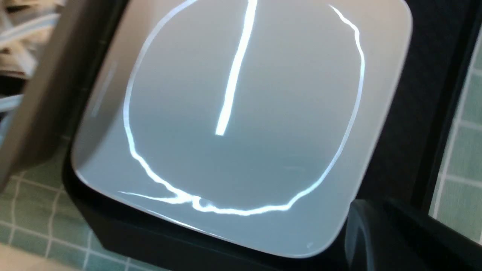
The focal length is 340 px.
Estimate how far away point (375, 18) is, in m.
0.285
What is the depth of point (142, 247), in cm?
29.2
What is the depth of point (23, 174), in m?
0.320
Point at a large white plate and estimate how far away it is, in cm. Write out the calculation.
Location: (244, 158)
Edges: (110, 49), (376, 142)
Size in pixels = √((376 - 110)² + (142 - 49)²) = 282 px
Actual size ≈ 24.5 cm
Distance = focal length · actual size / size in pixels = 340 · 24.5 / 282 = 29.5 cm
